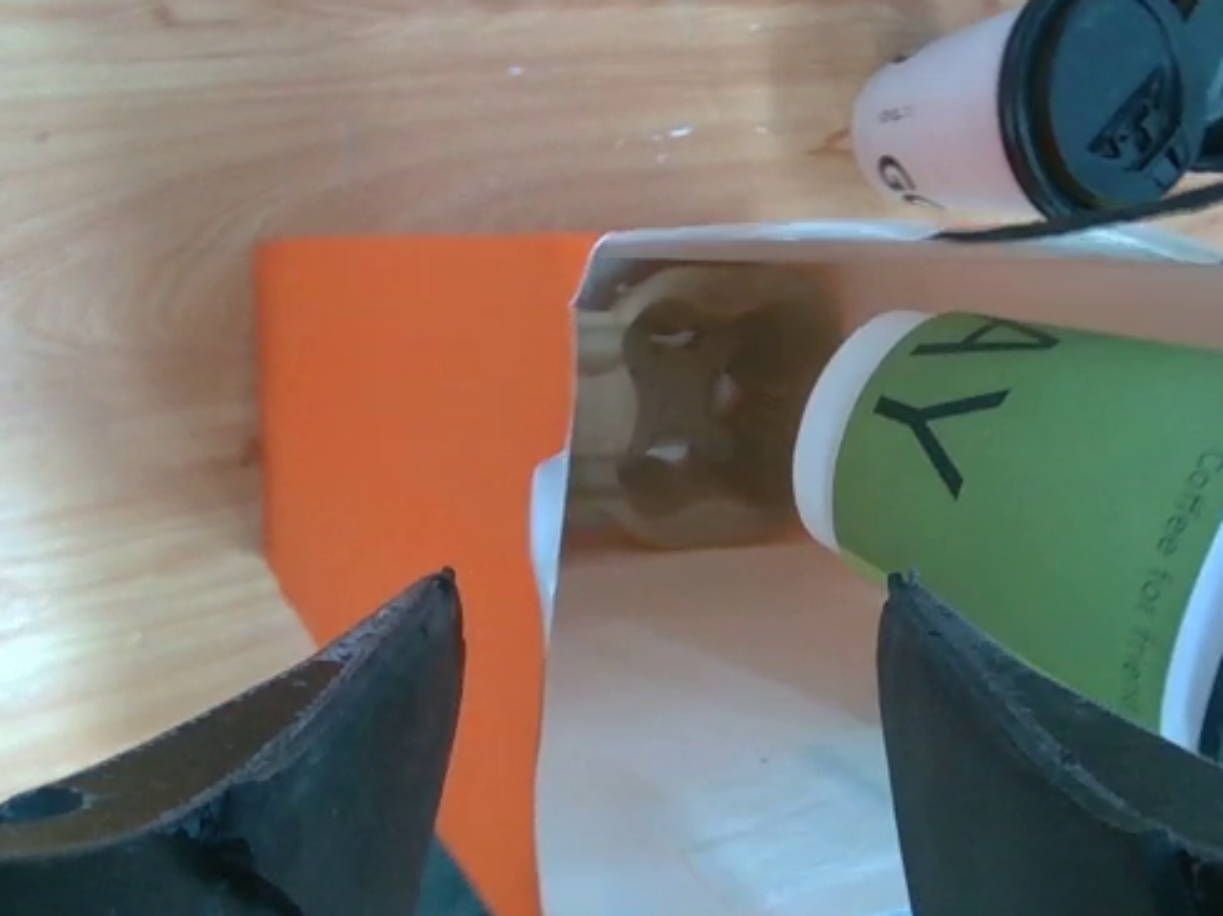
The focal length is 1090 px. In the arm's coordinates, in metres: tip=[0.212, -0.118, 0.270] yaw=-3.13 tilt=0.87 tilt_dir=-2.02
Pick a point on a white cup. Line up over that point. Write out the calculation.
White cup: pixel (964, 108)
Where the gripper would land: (321, 422)
Offset right in the image ≈ 0.215 m
Offset up in the image ≈ 0.115 m
Image right, in the arm's axes = (cos(yaw), sin(yaw)) = (cos(-3.13), sin(-3.13)) = (-1.000, -0.012)
Image up, in the arm's axes = (-sin(yaw), cos(yaw)) = (0.012, -1.000)
Move = offset right · image right + offset up · image up = 0.215 · (-1.000, -0.012) + 0.115 · (0.012, -1.000) = (-0.214, -0.118) m
New position = tip + move = (0.212, -0.118) + (-0.214, -0.118) = (-0.002, -0.236) m
Distance to move = √((-0.214)² + (-0.118)²) = 0.244 m
Lined up to begin with (within 0.02 m)? 0.244 ≥ 0.02, so no
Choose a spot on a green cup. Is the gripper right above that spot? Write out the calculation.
Green cup: pixel (1101, 481)
Where the gripper would land: (321, 422)
Offset right in the image ≈ 0.084 m
Offset up in the image ≈ 0.010 m (measured parallel to the ground, though from here the point appears below the landing spot)
Image right, in the arm's axes = (cos(yaw), sin(yaw)) = (cos(-3.13), sin(-3.13)) = (-1.000, -0.012)
Image up, in the arm's axes = (-sin(yaw), cos(yaw)) = (0.012, -1.000)
Move = offset right · image right + offset up · image up = 0.084 · (-1.000, -0.012) + 0.010 · (0.012, -1.000) = (-0.084, -0.011) m
New position = tip + move = (0.212, -0.118) + (-0.084, -0.011) = (0.128, -0.129) m
Distance to move = √((-0.084)² + (-0.011)²) = 0.085 m
Lined up (within 0.02 m)? 0.085 ≥ 0.02, so no
